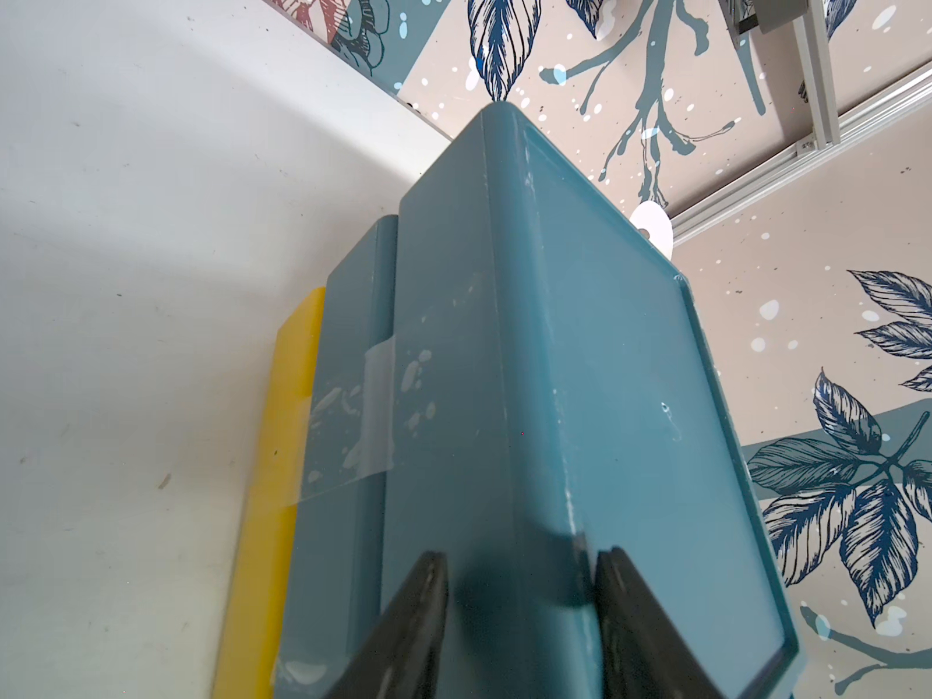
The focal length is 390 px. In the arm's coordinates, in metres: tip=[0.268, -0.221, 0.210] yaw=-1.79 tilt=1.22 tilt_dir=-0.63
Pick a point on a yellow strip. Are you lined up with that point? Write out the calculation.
Yellow strip: pixel (258, 586)
Where the gripper would land if it went straight down: (522, 563)
Gap right in the picture ≈ -0.009 m
Gap up in the picture ≈ -0.001 m
Picture right, in the arm's axes = (cos(yaw), sin(yaw)) = (cos(-1.79), sin(-1.79)) = (-0.217, -0.976)
Picture up, in the arm's axes = (-sin(yaw), cos(yaw)) = (0.976, -0.217)
Move = gap right × picture right + gap up × picture up = -0.009 × (-0.217, -0.976) + (-0.001) × (0.976, -0.217) = (0.001, 0.009) m
Goal = tip + move = (0.268, -0.221) + (0.001, 0.009) = (0.269, -0.212) m
Distance to move = √(0.001² + 0.009²) = 0.009 m
Lined up (within 0.02 m)? 0.009 < 0.02, so yes
